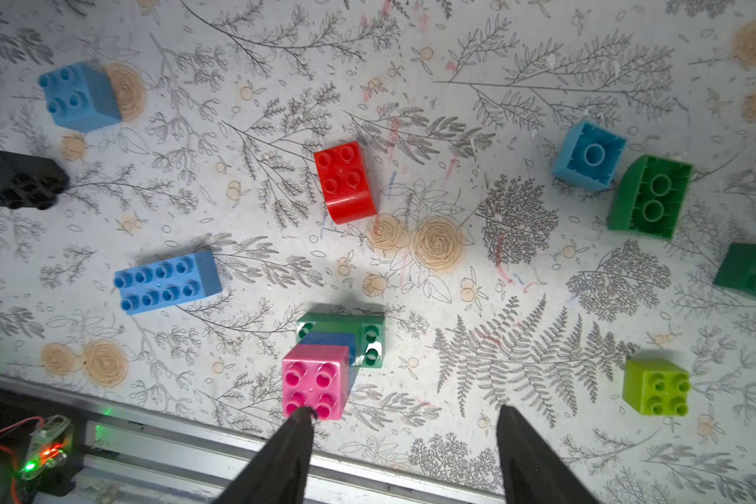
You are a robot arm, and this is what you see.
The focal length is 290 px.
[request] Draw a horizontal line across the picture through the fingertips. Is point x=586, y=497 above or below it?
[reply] below
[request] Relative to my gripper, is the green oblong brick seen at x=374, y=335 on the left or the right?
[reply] left
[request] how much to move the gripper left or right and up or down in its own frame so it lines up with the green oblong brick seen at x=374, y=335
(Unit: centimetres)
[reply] left: 2.3 centimetres / down: 5.2 centimetres
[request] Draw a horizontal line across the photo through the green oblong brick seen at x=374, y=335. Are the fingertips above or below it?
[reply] below
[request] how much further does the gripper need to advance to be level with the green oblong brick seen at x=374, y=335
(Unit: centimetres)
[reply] approximately 10.0 centimetres
